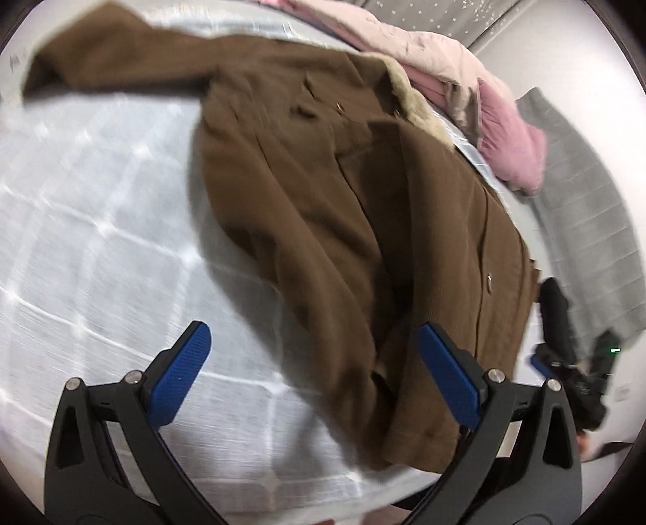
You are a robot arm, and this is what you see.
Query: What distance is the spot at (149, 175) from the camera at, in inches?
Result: I'd estimate 5.3 in.
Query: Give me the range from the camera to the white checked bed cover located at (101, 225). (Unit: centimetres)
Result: 10.7 cm from the camera.
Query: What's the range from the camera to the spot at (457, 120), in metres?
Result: I'd say 0.712 m.
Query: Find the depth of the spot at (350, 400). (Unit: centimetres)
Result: The camera is 13.2 cm from the spot at (350, 400).
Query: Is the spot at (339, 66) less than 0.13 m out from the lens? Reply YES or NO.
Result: NO.
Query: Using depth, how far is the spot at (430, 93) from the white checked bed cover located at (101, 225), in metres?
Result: That's roughly 0.959 m.
